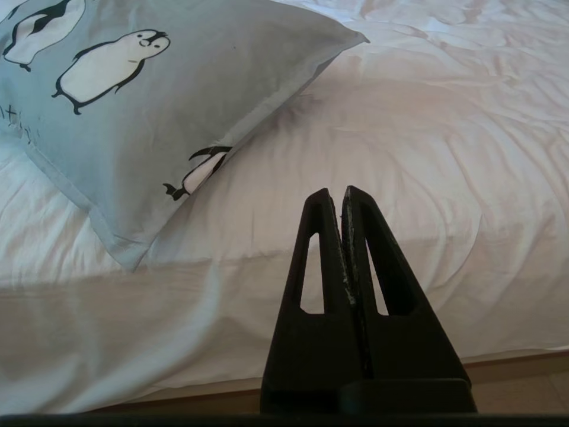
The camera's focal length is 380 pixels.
depth of the surface at (192,268)
A) 31.0 in B) 7.9 in C) 15.6 in D) 61.5 in
-> C)
depth of the surface at (538,389)
A) 20.3 in B) 28.8 in
-> B)
depth of the surface at (172,238)
A) 10.7 in B) 15.8 in
-> B)
depth of the surface at (568,87)
A) 20.9 in B) 12.4 in
-> A)
depth of the surface at (152,333)
A) 12.2 in B) 17.4 in
-> B)
depth of the surface at (181,146)
A) 9.9 in B) 14.3 in
-> B)
Along the viewing direction, how far away is the surface at (446,155)?
A) 17.4 in B) 26.0 in C) 11.6 in D) 7.8 in
-> A)
